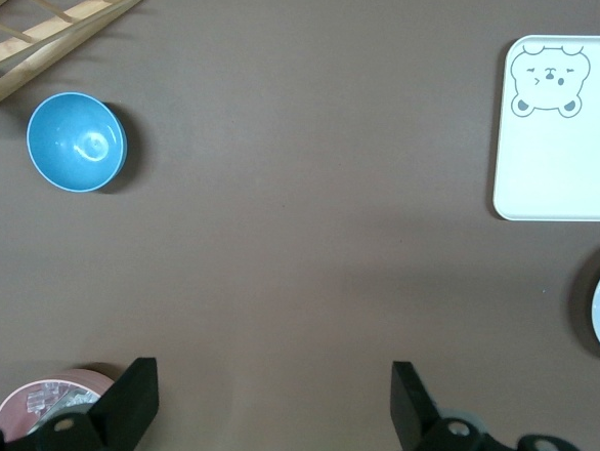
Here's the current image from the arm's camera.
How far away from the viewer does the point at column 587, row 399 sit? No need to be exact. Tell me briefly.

It's 0.66 m away.

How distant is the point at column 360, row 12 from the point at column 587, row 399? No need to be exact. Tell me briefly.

Roughly 0.72 m.

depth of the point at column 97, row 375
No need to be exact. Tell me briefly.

0.62 m.

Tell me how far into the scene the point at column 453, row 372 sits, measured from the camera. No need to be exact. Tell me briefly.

The camera is 0.65 m from the point at column 453, row 372.

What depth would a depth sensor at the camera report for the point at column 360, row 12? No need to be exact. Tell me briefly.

Close to 0.57 m.

